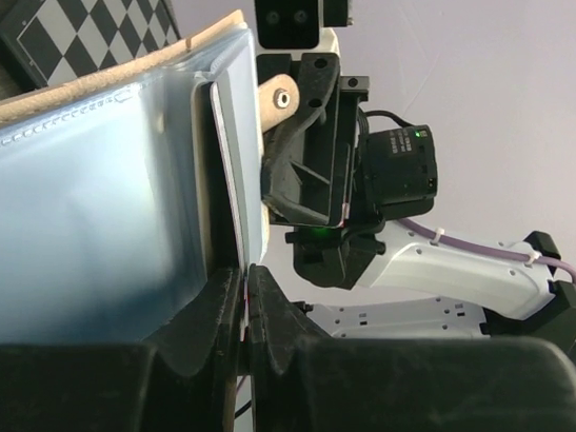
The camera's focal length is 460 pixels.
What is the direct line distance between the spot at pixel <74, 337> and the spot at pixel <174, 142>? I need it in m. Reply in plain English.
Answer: The distance separating the spot at pixel <74, 337> and the spot at pixel <174, 142> is roughly 0.057 m.
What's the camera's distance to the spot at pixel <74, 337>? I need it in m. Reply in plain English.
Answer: The depth of the spot at pixel <74, 337> is 0.109 m.
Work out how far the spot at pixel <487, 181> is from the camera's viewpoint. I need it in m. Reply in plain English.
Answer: The camera's distance to the spot at pixel <487, 181> comes out to 0.789 m.
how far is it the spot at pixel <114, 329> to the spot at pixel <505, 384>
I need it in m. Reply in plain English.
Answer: Measured point to point, the spot at pixel <114, 329> and the spot at pixel <505, 384> are 0.107 m apart.
